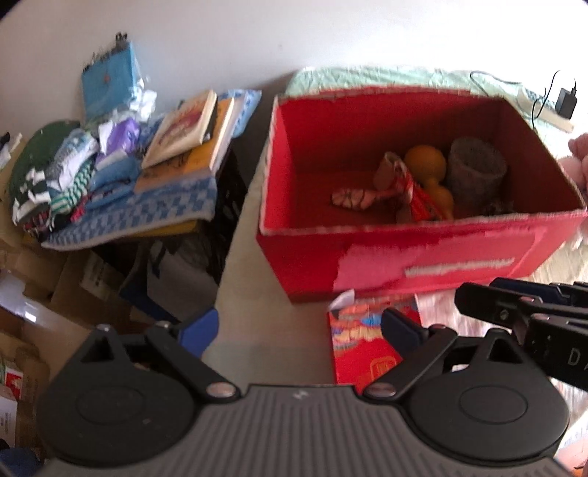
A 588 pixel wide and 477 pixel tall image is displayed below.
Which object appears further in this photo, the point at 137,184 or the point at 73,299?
the point at 73,299

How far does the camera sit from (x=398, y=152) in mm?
330

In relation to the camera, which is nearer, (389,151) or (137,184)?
(389,151)

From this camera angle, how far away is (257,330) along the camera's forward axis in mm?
272

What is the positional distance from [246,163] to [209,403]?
0.85 m

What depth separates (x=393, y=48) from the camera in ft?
1.65

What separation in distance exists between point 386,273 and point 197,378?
0.18m

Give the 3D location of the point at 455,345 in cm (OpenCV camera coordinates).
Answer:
(5.4, 3.5, 8.2)

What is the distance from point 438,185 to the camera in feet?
0.96

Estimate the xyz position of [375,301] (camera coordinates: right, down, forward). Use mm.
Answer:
(60, 47, 221)

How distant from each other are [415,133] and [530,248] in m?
0.20

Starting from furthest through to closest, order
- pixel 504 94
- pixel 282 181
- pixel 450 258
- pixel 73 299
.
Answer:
pixel 73 299 > pixel 504 94 > pixel 282 181 > pixel 450 258

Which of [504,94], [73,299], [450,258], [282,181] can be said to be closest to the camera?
[450,258]

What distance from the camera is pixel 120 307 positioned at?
3.292 ft

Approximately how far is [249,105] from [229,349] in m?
0.52

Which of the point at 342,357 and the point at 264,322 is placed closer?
the point at 342,357

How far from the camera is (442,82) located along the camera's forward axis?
48.7cm

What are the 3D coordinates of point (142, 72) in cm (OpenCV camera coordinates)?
(-46.5, -49.7, 56.7)

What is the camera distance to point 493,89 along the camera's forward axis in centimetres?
45.9

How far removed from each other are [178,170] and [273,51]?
389 millimetres

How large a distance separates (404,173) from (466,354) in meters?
0.24

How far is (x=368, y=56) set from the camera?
1.758 ft

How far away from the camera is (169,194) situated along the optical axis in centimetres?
42.5
